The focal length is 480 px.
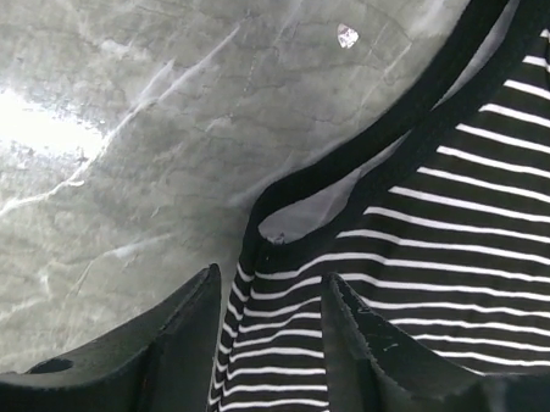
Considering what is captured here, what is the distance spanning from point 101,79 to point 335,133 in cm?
7.5

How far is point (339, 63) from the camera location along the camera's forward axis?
152mm

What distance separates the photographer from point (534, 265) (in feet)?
0.68

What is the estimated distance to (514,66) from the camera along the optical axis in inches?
6.42

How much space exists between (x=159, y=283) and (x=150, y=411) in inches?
3.97

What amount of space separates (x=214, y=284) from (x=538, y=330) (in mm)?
176

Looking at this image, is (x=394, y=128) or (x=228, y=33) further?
(x=394, y=128)

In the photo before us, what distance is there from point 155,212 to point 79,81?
47 mm

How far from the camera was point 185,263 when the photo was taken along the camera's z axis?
17.4 centimetres

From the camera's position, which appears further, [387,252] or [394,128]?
[387,252]

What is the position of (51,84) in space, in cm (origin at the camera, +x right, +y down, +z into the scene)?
(-6.4, -3.5, 14.0)

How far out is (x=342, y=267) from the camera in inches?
7.33

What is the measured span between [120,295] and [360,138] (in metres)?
0.10

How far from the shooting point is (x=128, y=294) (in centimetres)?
17.5

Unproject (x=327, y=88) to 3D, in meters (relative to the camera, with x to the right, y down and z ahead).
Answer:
(0.017, -0.038, 0.155)

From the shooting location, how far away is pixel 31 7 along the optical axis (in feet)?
0.43

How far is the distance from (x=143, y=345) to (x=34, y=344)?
0.377 ft

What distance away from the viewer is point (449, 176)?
17.7cm

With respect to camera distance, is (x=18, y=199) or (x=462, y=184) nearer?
(x=18, y=199)

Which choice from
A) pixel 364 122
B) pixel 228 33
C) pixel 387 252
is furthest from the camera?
pixel 387 252

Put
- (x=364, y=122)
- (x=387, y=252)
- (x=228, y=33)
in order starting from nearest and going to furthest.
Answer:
(x=228, y=33) → (x=364, y=122) → (x=387, y=252)

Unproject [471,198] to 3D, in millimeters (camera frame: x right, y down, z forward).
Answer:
(76, -3, 183)

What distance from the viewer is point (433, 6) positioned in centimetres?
15.0
